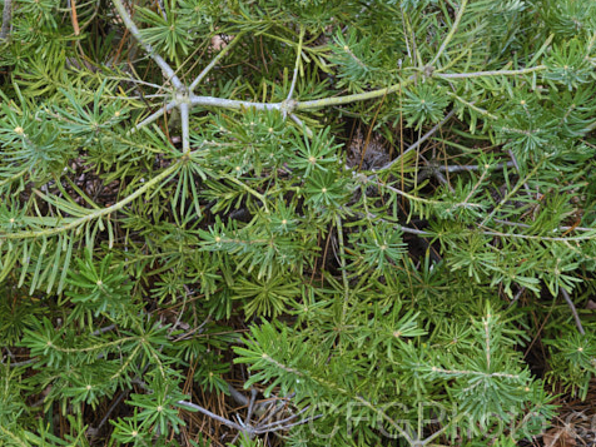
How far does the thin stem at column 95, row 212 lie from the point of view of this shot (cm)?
81.0 centimeters
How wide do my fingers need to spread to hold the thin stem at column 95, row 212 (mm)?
6 millimeters
